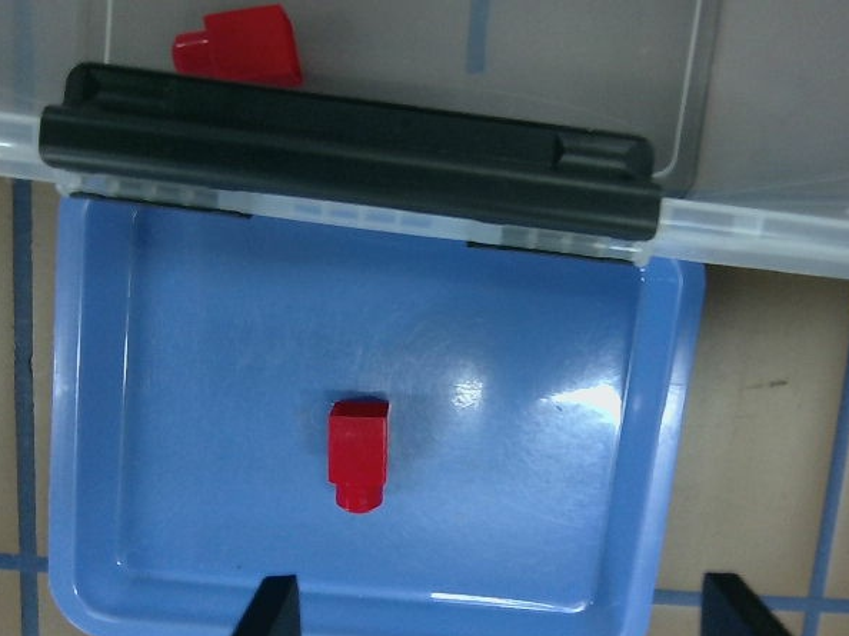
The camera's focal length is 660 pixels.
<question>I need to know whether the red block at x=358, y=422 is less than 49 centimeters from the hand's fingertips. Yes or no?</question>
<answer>yes</answer>
